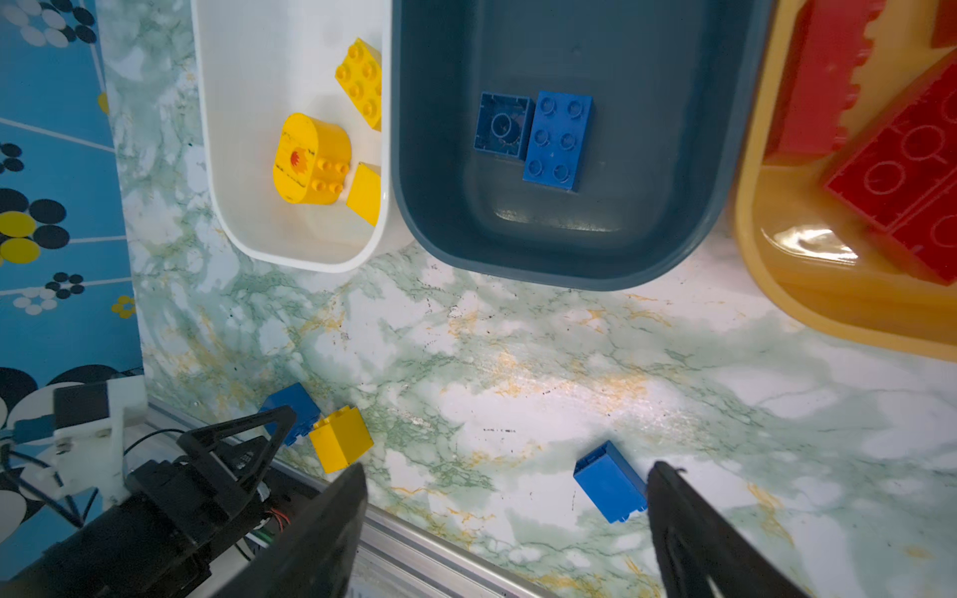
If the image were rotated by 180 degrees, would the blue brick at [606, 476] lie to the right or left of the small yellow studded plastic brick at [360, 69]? left
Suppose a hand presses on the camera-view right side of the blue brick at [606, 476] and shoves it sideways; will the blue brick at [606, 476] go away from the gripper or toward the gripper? toward the gripper
